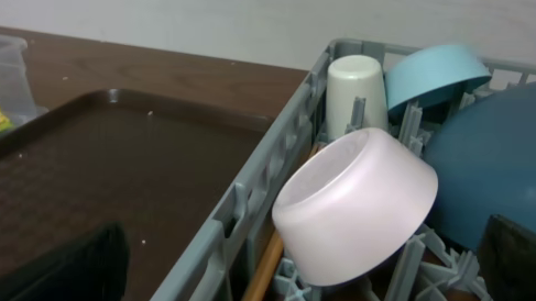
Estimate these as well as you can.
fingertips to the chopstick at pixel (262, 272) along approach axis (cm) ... 10.4
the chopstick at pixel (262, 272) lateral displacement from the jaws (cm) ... left 2.4
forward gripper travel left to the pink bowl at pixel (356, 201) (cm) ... 9.3
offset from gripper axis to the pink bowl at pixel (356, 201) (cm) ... right 3.3, then down 5.7
